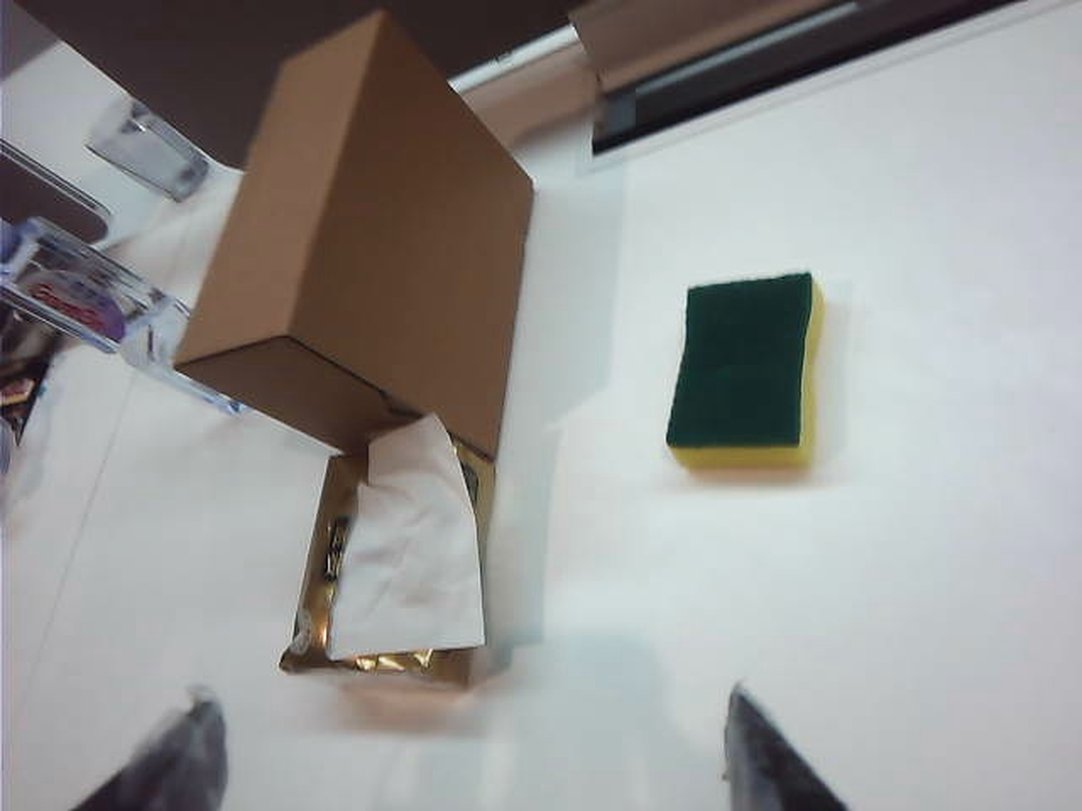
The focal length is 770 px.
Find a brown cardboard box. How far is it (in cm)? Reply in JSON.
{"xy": [355, 311], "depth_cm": 40.9}
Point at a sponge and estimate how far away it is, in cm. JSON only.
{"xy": [741, 401], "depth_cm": 39.9}
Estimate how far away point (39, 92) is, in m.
1.25
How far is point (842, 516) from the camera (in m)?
0.38
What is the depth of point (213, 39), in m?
0.66
